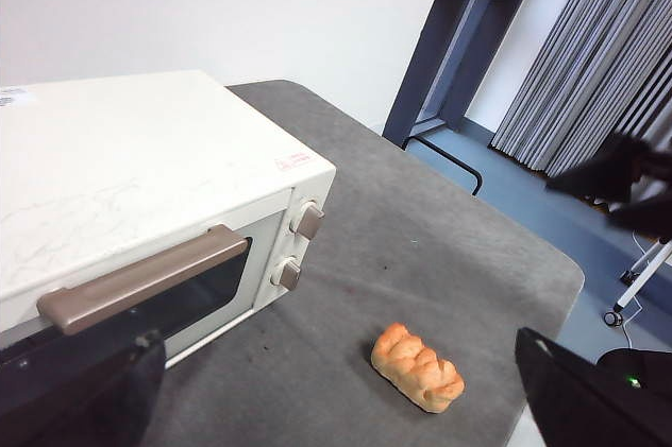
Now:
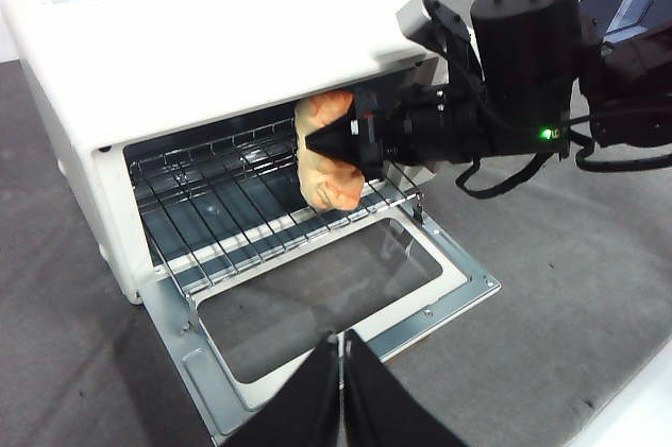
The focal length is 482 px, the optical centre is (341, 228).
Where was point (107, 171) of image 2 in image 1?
out of view
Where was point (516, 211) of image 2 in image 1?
[365, 318]
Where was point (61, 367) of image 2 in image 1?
out of view
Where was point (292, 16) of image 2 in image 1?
[131, 145]
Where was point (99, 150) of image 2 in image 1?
out of view
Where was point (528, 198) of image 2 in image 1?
[374, 302]
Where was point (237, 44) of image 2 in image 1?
[63, 182]
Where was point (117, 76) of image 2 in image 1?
out of view
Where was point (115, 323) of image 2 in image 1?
out of view
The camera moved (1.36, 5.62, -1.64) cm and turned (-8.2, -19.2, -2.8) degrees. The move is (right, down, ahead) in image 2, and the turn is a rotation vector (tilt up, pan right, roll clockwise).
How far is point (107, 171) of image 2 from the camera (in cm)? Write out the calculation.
Same point in image 1: out of view, so can't triangulate
Estimated depth ≈ 29.8 cm
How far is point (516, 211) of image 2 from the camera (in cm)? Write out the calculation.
Same point in image 1: (365, 318)
Lens distortion: small
Without the rotation = (365, 318) rotated by (8.2, 19.2, 2.8) degrees = (531, 257)
Shift in y = 257 − 211 = 46 px
Pixels from centre = 257 − 228 = 29 px
Depth = (focal length × move down − pixels from centre × move ahead) / shift = (482 × 5.62 − 29 × (-1.64)) / 46 = (2708.84 − (-47.56)) / 46 = 2756.4 / 46 = 59.9 cm
